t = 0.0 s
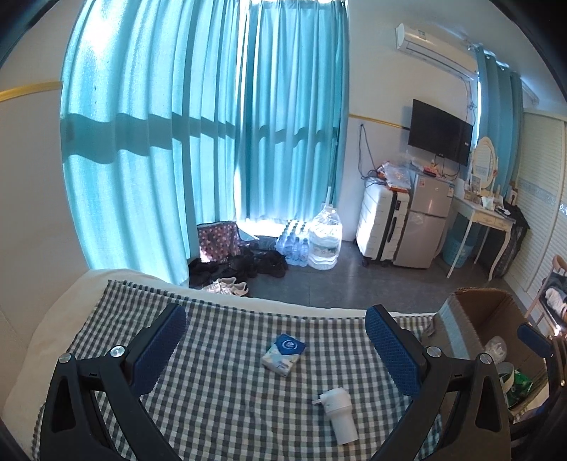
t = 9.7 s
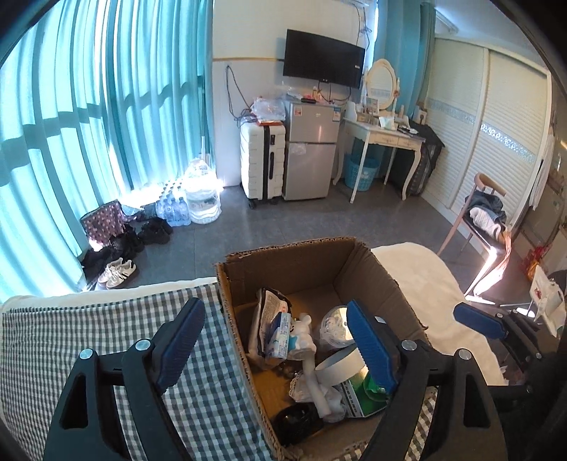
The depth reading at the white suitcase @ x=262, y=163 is 1445mm.
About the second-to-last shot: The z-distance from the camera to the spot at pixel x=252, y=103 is 1591mm.
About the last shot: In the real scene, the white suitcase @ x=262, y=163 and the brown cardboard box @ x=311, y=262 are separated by 1257mm, point to point.
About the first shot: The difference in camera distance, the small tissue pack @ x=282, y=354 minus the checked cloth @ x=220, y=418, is 93mm.
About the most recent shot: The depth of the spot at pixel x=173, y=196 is 1397mm.
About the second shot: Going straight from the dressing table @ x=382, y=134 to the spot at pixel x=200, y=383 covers 1852mm.
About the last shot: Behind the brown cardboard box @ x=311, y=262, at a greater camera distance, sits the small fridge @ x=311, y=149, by 1135mm.
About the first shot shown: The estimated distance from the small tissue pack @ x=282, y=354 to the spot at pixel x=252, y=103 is 1878mm.
